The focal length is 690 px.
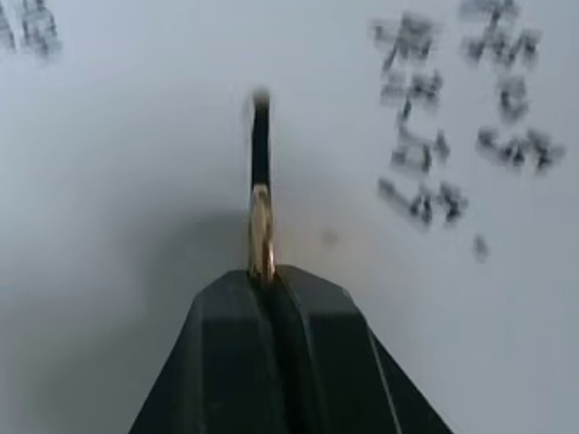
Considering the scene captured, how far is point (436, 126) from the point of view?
122mm

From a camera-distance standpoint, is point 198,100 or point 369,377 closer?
point 369,377

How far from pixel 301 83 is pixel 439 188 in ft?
0.097

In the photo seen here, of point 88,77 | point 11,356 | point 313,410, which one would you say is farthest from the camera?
point 88,77

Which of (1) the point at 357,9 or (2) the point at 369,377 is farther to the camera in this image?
(1) the point at 357,9

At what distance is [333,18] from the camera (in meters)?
0.130

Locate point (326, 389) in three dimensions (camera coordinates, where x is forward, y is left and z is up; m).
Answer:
(0.067, -0.003, -0.017)

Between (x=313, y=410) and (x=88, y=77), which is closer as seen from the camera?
(x=313, y=410)

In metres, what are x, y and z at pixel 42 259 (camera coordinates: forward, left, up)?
(0.103, 0.038, -0.007)

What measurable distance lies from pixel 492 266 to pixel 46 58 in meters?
0.085

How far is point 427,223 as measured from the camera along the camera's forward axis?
11.5 cm

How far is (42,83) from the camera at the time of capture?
0.122m

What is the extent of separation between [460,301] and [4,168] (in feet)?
0.252

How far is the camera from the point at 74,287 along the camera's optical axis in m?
0.102

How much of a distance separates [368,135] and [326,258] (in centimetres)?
2.6

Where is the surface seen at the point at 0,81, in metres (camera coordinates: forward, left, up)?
(0.121, 0.052, 0.025)

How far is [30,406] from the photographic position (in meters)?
0.093

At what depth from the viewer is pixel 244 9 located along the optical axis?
13.0 centimetres

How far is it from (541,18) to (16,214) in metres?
0.098

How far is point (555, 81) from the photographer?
12.7 centimetres

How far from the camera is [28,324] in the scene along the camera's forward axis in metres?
0.098

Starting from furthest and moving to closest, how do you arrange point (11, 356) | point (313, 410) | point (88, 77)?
point (88, 77) > point (11, 356) > point (313, 410)
